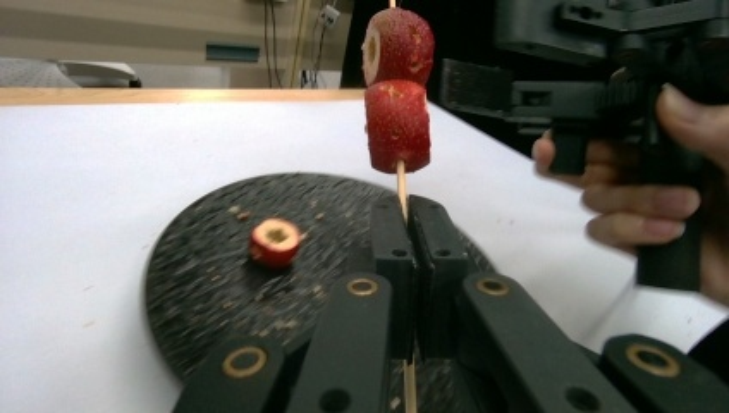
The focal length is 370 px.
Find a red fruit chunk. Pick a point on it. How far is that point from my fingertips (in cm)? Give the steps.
Where the fingertips would meet: at (398, 228), depth ~ 11.2 cm
Red fruit chunk: at (396, 104), depth ~ 10.3 cm
Ahead = object depth - fingertip depth = 10.3 - 11.2 = -0.9 cm
Right of the fingertips ~ -0.1 cm
Down from the fingertips ~ -3.5 cm
Distance = sqrt(ahead**2 + right**2 + down**2) = sqrt((-0.9)**2 + (-0.1)**2 + (-3.5)**2) = 3.6 cm
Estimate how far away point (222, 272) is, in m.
0.203
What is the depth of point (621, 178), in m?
0.191
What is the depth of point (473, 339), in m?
0.066
